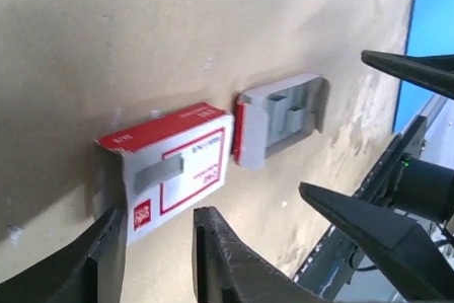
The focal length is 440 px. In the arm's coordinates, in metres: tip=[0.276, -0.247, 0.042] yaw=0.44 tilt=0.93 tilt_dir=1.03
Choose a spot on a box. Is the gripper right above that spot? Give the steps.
Box: pixel (164, 156)
Going straight down, the gripper lands at: (121, 195)
Gap right in the picture ≈ 0.016 m
Gap up in the picture ≈ 0.012 m
Picture right, in the arm's axes = (cos(yaw), sin(yaw)) = (cos(0.44), sin(0.44)) = (0.905, 0.426)
Picture up, in the arm's axes = (-sin(yaw), cos(yaw)) = (-0.426, 0.905)
Move = gap right × picture right + gap up × picture up = 0.016 × (0.905, 0.426) + 0.012 × (-0.426, 0.905) = (0.009, 0.018) m
Target = tip + move = (0.276, -0.247) + (0.009, 0.018) = (0.285, -0.229) m
Distance to move = √(0.009² + 0.018²) = 0.02012 m
Lined up (within 0.02 m)? 0.02012 ≥ 0.02, so no
